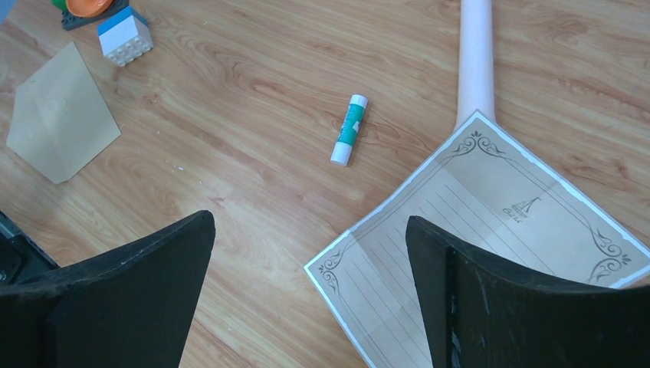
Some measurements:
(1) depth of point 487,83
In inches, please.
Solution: 12.9 inches
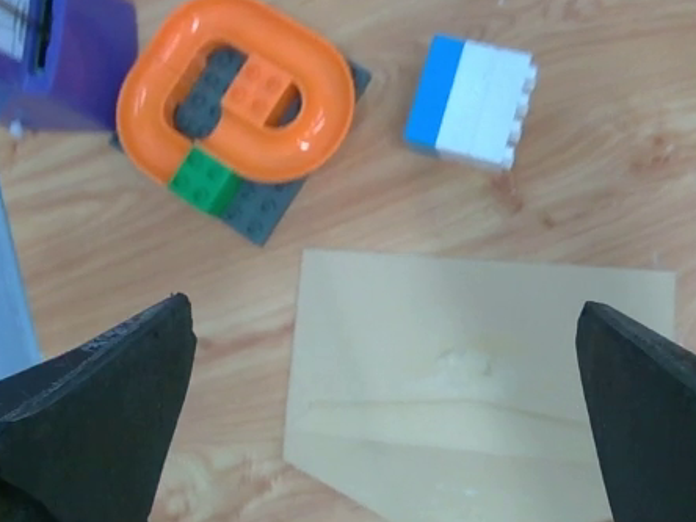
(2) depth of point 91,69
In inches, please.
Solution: 16.8 inches
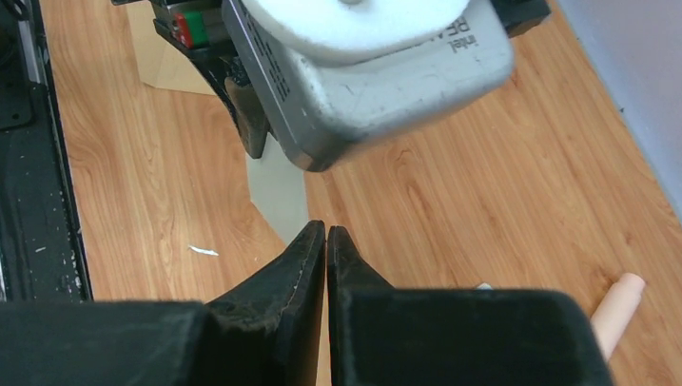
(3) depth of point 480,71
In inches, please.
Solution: 2.8 inches
